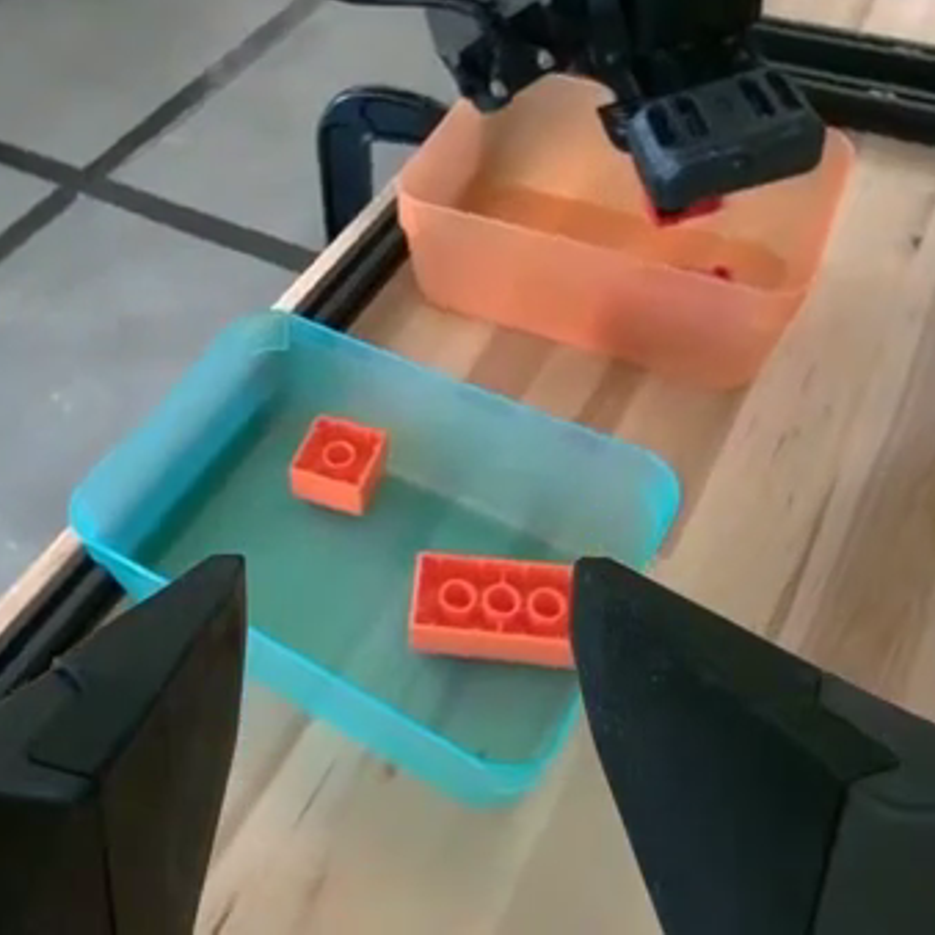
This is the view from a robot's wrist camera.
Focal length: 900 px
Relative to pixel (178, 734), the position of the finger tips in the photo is higher.
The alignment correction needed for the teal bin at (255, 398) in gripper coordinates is 4.9 cm left and 5.9 cm down.
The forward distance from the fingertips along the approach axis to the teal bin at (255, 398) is 28.1 cm.
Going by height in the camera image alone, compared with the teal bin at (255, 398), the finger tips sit lower.
